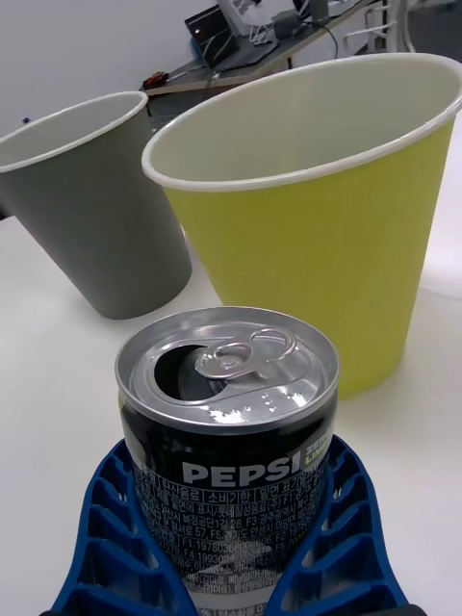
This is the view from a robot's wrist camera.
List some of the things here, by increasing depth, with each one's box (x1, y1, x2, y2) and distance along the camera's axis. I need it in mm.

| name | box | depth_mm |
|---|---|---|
| yellow paper cup | [142, 54, 462, 398] | 182 |
| dark gray paper cup | [0, 91, 192, 319] | 360 |
| black laptop | [185, 6, 278, 72] | 1740 |

